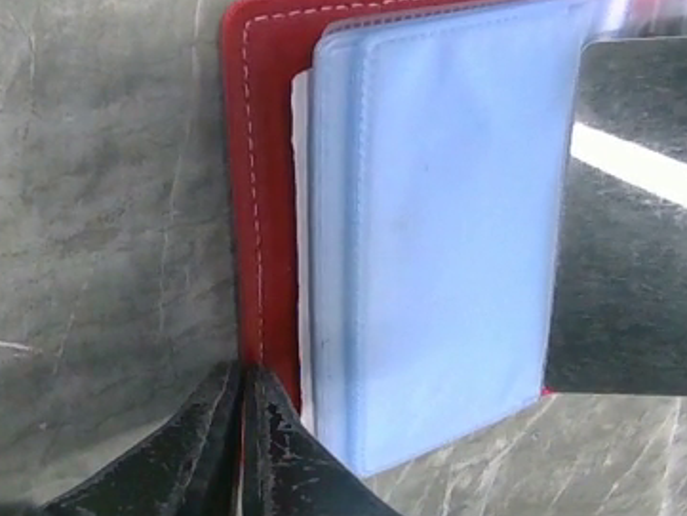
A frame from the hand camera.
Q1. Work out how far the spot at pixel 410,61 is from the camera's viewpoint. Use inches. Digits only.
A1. 4.9

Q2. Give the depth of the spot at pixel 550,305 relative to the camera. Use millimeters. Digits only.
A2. 171

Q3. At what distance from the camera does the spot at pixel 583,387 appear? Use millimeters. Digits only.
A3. 182

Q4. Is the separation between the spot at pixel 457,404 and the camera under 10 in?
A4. yes

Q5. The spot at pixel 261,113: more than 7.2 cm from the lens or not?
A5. yes

